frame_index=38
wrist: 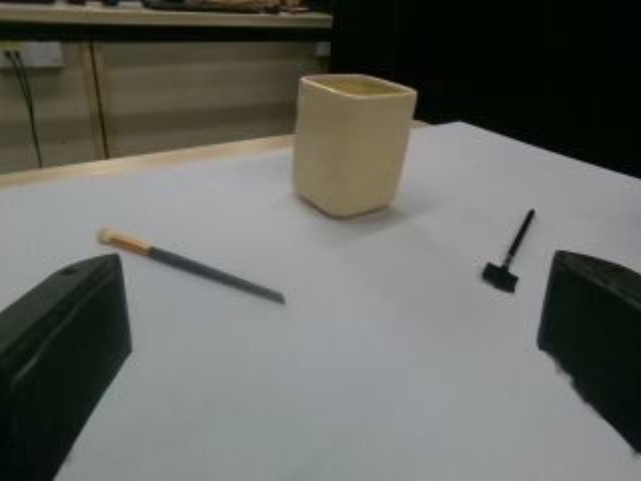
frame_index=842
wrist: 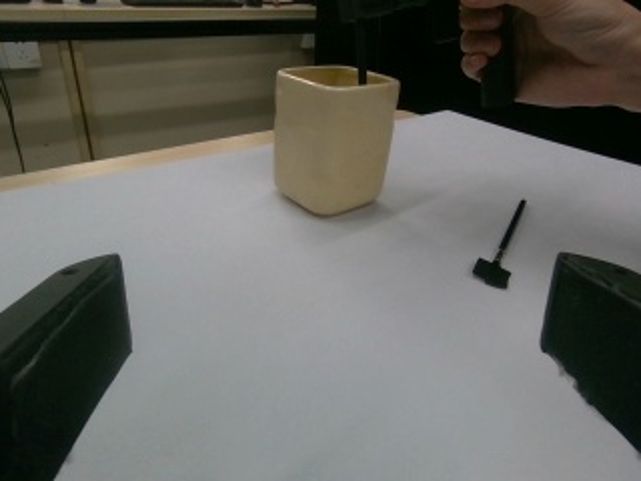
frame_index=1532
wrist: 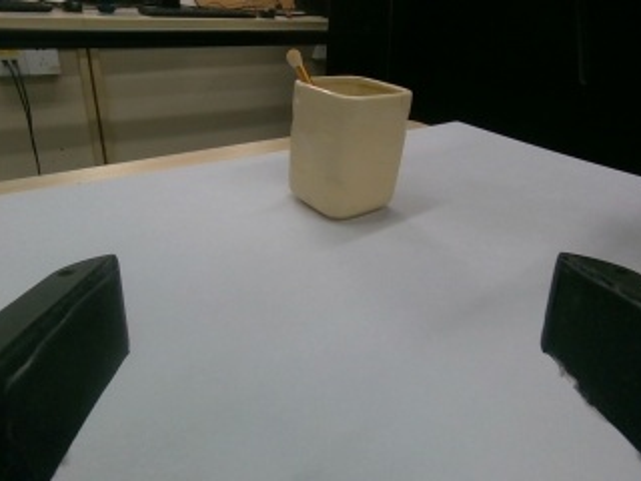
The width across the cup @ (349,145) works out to 0.099 meters.
